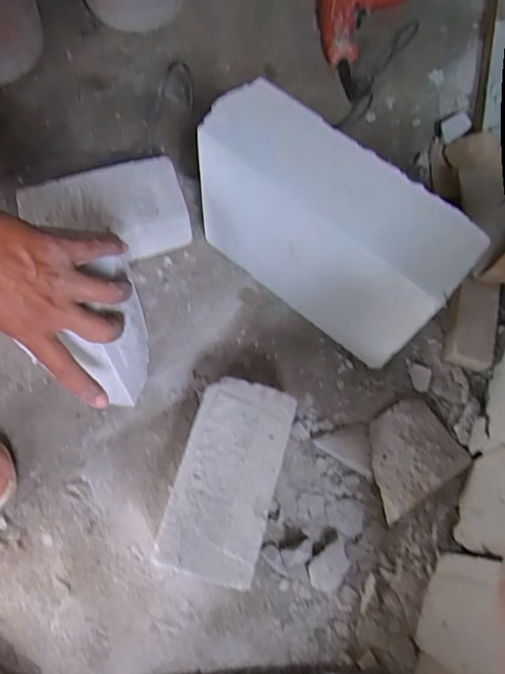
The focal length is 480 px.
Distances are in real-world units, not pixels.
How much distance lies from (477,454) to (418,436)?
2.69 inches

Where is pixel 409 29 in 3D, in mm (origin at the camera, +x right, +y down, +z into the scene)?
(241, -472, 743)

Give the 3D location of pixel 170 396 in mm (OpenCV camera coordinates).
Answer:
(-100, 73, 587)

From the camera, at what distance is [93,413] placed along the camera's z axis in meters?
0.59

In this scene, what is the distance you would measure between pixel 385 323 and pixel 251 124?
243mm

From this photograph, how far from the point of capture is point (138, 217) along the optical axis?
1.965 ft

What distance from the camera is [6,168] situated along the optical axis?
2.423ft

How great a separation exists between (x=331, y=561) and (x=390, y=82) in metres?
0.71

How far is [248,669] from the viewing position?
0.50 meters

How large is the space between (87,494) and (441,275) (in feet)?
1.48

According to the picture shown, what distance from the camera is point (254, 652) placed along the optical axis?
0.51 meters

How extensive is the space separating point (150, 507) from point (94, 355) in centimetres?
20.6

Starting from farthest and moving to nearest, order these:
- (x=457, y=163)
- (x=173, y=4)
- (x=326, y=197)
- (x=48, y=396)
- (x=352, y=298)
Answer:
(x=173, y=4) > (x=457, y=163) > (x=48, y=396) > (x=352, y=298) > (x=326, y=197)

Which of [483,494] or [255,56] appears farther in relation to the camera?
[255,56]

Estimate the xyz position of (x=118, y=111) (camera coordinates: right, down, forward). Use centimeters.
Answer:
(-20.5, -34.5, 74.2)

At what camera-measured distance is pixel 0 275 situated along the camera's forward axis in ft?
1.13

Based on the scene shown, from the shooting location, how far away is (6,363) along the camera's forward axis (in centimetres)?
59.9

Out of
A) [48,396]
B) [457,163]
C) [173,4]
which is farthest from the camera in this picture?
[173,4]

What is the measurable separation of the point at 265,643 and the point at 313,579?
81mm

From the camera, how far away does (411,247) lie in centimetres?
46.3

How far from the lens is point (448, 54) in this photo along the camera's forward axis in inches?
31.30

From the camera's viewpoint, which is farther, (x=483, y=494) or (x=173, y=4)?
(x=173, y=4)

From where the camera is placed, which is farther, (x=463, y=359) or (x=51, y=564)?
(x=463, y=359)
